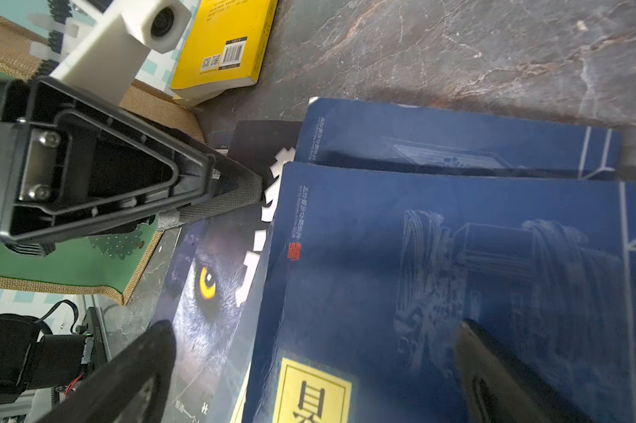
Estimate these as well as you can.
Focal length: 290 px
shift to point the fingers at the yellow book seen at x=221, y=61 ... 12 cm left and 5 cm up
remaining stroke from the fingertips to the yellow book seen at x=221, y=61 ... 31 cm
